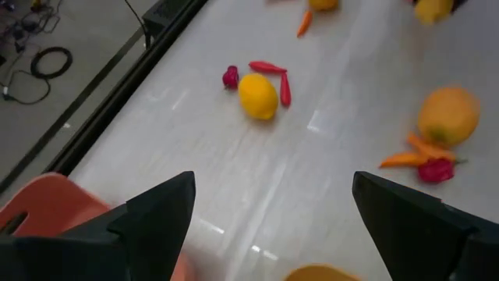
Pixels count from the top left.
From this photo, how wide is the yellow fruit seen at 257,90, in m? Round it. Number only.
0.05

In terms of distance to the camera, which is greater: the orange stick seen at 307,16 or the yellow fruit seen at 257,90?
orange stick

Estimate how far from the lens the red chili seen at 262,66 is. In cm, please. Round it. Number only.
39

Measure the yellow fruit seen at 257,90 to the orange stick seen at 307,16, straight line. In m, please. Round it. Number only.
0.20

